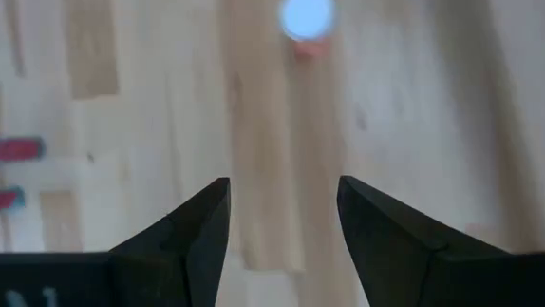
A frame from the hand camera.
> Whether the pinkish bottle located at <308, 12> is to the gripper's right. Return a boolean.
true
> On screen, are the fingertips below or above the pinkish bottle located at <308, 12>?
The fingertips appear below the pinkish bottle located at <308, 12> in the camera image.
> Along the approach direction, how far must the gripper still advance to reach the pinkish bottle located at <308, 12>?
Ignoring sideways offset, the pinkish bottle located at <308, 12> is ahead of the fingertips along the gripper's axis by 7.3 centimeters.
